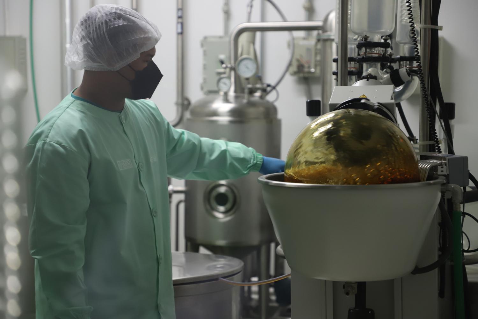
Along the viewing direction, how far away is the stainless steel drum @ <242, 196>? Answer: 3.53 m.
Along the viewing direction, how far away is the electrical junction box @ <213, 61>? Answer: 3.99 m.
Along the viewing direction, how far away is the spot at <289, 47>? Answer: 3.93 m.
Along the viewing direction, how far away is the round tank lid @ <232, 108>? Answer: 3.50 m.
Along the viewing direction, how far away is the hose @ <447, 247>? Answer: 2.00 m.
Along the viewing direction, how far away is the elbow pipe @ <262, 28>? Answer: 3.60 m.
As seen in the photo, which lies farther from the camera: the spot at <111, 220> or the spot at <7, 182>? Answer: The spot at <111, 220>.
